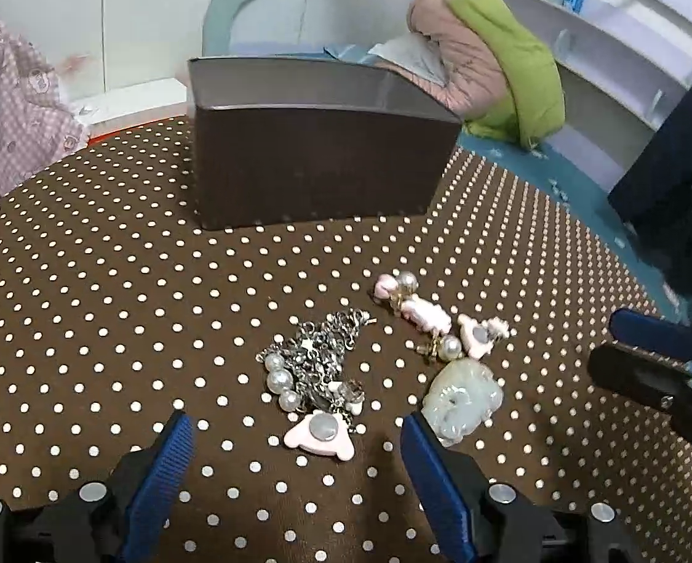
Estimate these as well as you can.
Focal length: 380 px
<question>Find which of the spot at pixel (251, 205) and the spot at pixel (495, 211) lies farther from the camera.</question>
<answer>the spot at pixel (495, 211)</answer>
<question>Find which of the spot at pixel (286, 549) and the spot at pixel (412, 14) lies farther from the camera.</question>
<answer>the spot at pixel (412, 14)</answer>
<question>Find which of the spot at pixel (178, 403) and the spot at pixel (267, 161) lies farther from the camera.</question>
<answer>the spot at pixel (267, 161)</answer>
<question>Compute the depth of the spot at pixel (38, 169) in camera coordinates. (in m)</question>
<answer>about 0.733 meters</answer>
<question>What is the true 3D distance from the spot at pixel (251, 205) to the spot at pixel (412, 14)? (in m)</question>
<answer>about 1.450 meters</answer>
<question>how far the spot at pixel (286, 549) from the spot at pixel (178, 403)
(in m)</question>
<answer>about 0.064 meters</answer>
